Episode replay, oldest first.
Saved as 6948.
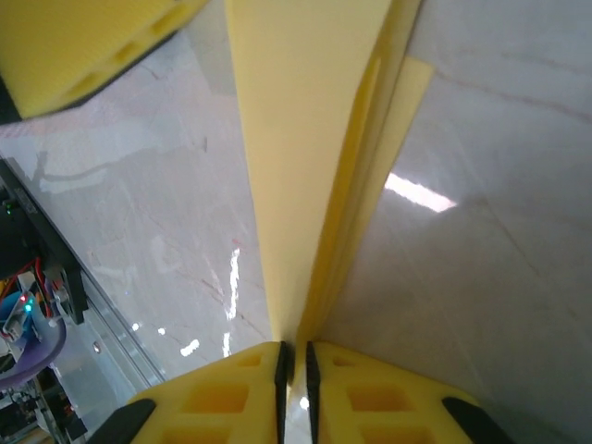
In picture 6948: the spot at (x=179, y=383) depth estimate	68 mm
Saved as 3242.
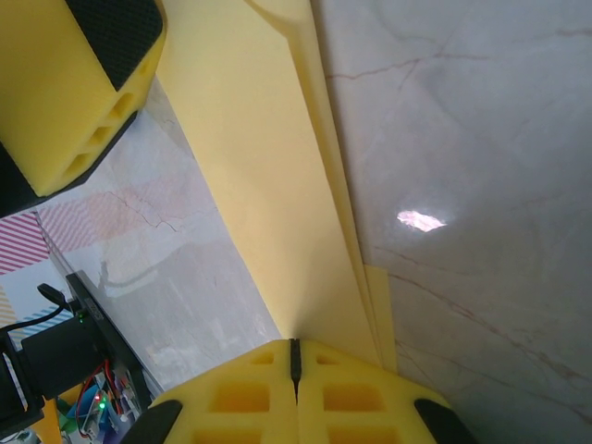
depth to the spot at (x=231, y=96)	79 mm
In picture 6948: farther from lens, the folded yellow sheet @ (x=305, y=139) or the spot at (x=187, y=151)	The spot at (x=187, y=151)
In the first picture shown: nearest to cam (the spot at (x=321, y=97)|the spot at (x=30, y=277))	The spot at (x=321, y=97)
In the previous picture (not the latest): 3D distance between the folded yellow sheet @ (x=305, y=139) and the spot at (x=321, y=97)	9 mm
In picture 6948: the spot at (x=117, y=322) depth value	239 mm
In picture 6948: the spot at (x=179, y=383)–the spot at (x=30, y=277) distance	359 mm
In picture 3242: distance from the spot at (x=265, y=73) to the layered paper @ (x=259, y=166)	20 mm
